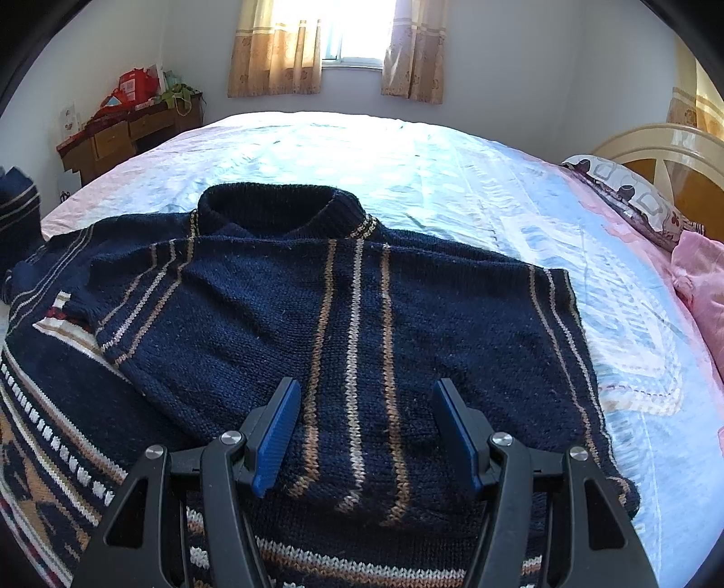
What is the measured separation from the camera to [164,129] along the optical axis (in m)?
1.25

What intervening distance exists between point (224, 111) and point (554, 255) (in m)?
2.32

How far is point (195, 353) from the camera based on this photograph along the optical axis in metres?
0.12

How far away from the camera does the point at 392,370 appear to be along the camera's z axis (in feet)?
0.43

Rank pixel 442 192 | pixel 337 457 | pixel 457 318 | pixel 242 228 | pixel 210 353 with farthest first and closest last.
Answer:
pixel 442 192 → pixel 242 228 → pixel 457 318 → pixel 210 353 → pixel 337 457

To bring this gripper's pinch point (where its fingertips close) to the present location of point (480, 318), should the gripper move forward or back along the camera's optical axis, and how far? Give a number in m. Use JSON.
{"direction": "forward", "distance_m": 0.026}

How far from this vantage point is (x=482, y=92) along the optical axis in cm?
125.7

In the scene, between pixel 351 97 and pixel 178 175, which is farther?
pixel 351 97

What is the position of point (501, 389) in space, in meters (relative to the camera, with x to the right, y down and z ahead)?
(0.067, 0.039, 0.121)

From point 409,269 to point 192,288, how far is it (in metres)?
0.14

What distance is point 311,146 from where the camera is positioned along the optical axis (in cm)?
43.3

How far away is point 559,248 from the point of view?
0.26 m

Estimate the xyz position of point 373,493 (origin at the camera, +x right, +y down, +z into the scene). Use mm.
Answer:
(3, 68, 87)

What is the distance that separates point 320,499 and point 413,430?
4.9 cm

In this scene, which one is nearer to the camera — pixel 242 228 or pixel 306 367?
pixel 306 367

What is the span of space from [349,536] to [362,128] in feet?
2.43

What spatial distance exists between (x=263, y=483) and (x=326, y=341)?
83 mm

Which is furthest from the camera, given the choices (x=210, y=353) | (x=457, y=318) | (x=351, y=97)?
(x=351, y=97)

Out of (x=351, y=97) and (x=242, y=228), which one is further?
(x=351, y=97)

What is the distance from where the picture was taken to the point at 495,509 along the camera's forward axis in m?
0.05

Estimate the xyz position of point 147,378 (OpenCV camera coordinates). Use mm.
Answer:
(-107, 34, 103)

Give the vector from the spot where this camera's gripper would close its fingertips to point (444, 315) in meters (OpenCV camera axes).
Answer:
(0.045, -0.034, 0.027)

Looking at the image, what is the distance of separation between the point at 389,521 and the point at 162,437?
0.338 ft

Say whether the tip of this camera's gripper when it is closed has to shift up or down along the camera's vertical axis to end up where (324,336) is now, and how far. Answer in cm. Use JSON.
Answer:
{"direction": "up", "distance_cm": 2.3}

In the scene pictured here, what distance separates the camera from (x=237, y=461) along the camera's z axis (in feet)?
0.22

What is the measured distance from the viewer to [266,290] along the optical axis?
15.5cm

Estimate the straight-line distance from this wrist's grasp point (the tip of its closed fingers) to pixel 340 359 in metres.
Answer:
0.02
